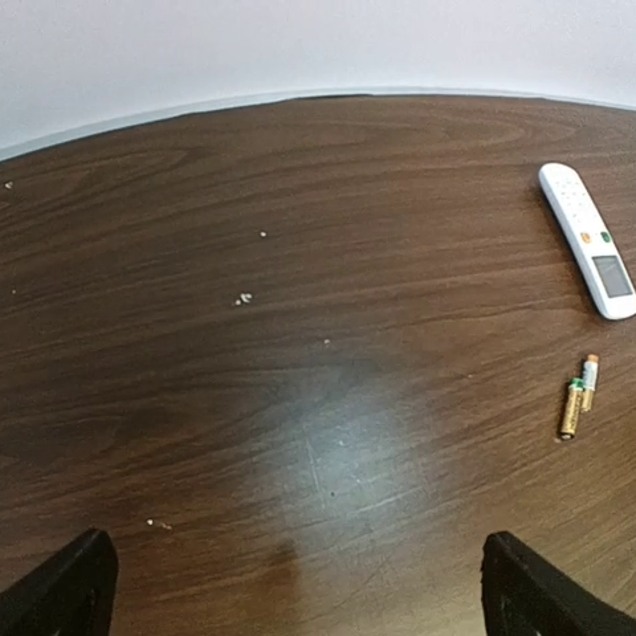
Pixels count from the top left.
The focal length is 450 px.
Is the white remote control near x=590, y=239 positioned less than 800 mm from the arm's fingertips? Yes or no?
yes
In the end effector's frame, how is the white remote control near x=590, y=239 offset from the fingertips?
right by 233 mm / up by 32 mm / forward by 240 mm
